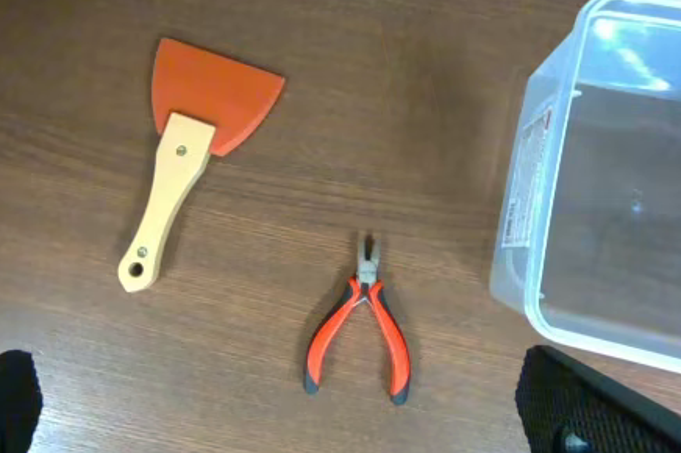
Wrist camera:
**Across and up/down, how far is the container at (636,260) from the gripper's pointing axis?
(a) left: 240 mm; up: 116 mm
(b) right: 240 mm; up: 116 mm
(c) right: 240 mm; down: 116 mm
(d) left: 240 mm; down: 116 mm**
c

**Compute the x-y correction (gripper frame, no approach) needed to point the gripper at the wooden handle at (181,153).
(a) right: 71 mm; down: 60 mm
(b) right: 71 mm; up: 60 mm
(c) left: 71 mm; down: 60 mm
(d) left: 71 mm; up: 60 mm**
c

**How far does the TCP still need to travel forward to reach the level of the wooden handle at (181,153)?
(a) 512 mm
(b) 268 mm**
b

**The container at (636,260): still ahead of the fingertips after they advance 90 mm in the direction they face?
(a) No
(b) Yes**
b

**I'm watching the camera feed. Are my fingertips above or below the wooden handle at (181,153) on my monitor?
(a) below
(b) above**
a

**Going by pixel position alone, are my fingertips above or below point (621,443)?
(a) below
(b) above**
b

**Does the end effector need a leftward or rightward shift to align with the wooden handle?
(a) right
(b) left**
b

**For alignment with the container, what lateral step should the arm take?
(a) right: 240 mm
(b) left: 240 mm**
a

